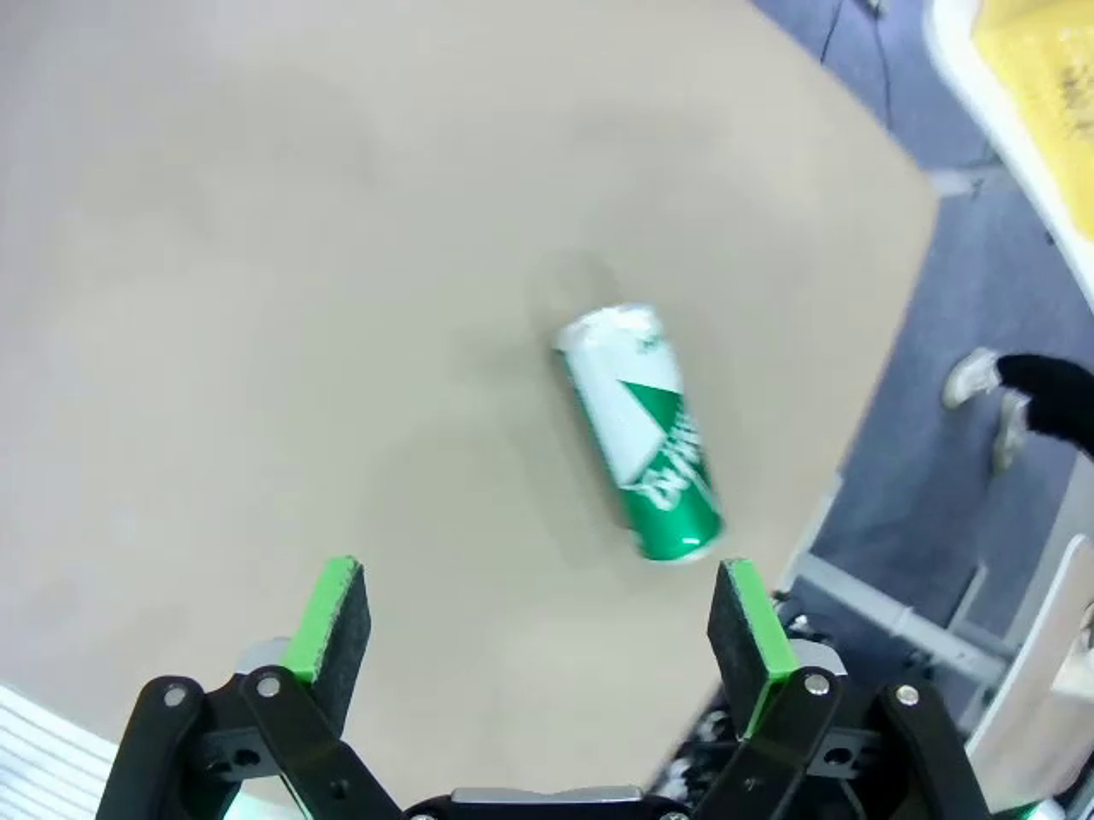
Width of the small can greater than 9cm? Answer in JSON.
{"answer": false}

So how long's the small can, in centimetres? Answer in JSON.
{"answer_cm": 14.1}

